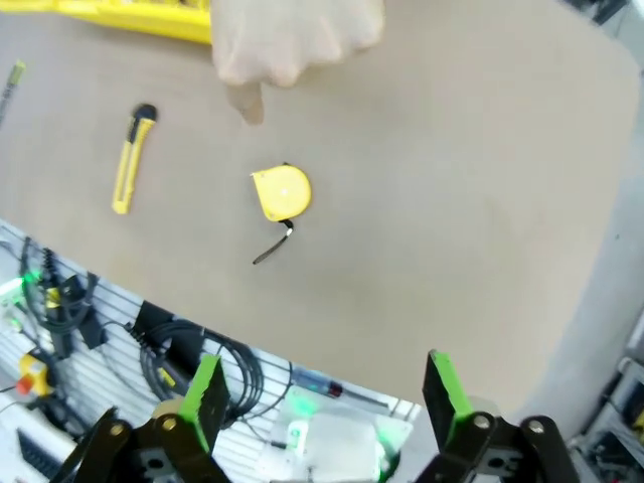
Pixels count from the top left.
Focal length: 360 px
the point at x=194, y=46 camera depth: 39.0 cm.
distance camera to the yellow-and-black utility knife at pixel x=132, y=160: 41.4 cm.
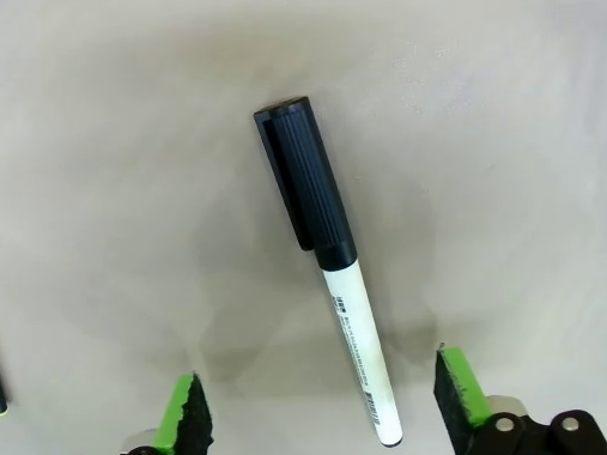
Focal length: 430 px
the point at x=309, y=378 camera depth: 15.7 cm.
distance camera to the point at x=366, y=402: 16.0 cm.
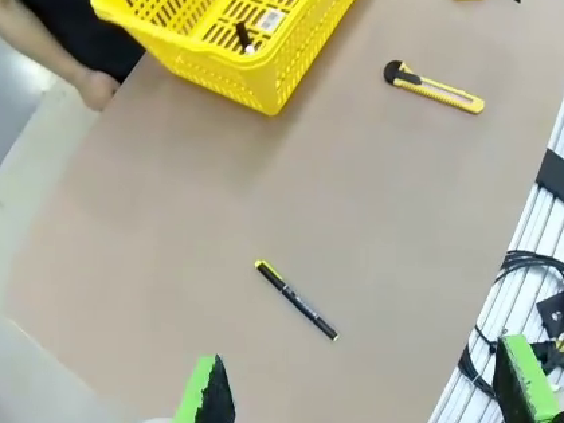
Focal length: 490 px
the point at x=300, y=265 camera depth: 58.7 cm.
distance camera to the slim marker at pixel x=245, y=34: 67.7 cm.
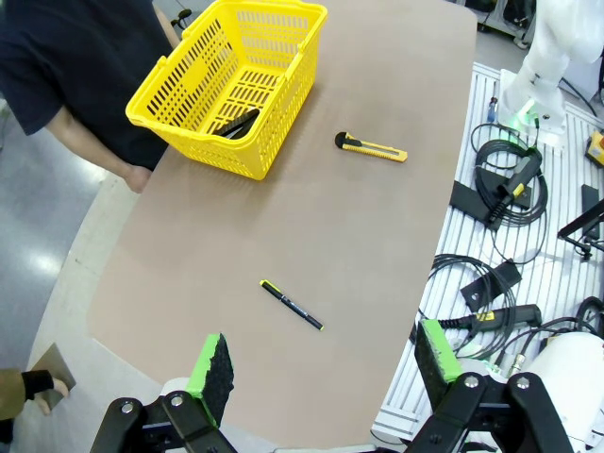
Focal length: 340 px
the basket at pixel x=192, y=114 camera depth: 66.3 cm.
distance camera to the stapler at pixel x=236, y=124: 65.9 cm.
